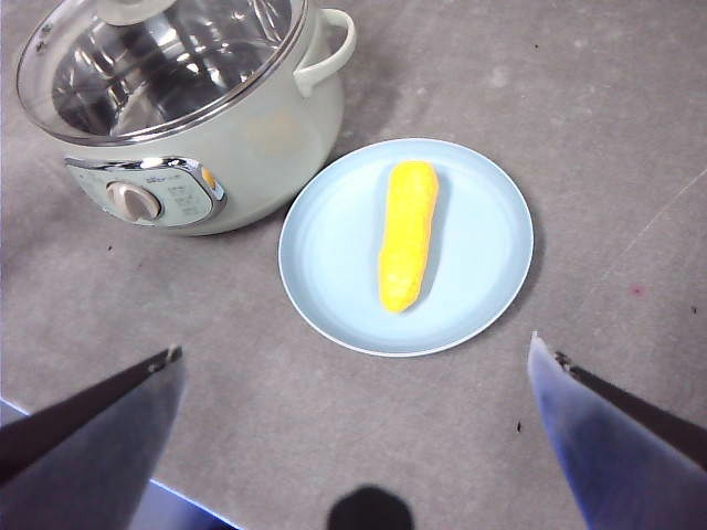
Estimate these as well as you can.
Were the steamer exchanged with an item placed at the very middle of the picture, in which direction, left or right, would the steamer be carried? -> Right.
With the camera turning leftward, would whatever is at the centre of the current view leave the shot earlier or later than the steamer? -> Earlier.
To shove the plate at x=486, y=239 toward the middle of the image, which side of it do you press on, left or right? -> Right.
